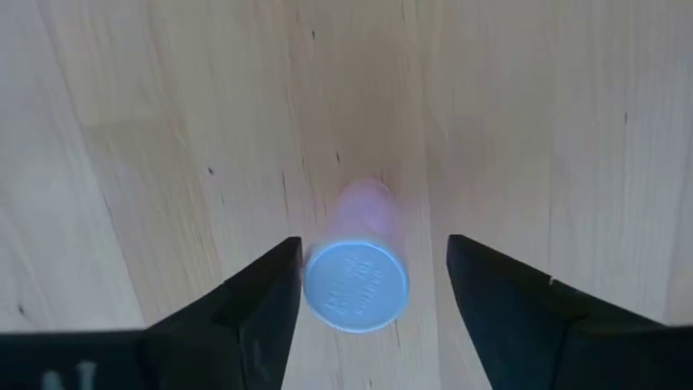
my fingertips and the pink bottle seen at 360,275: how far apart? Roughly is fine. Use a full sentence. The Euclidean distance from the gripper fingertips to the pink bottle seen at 360,275 is 2 cm.
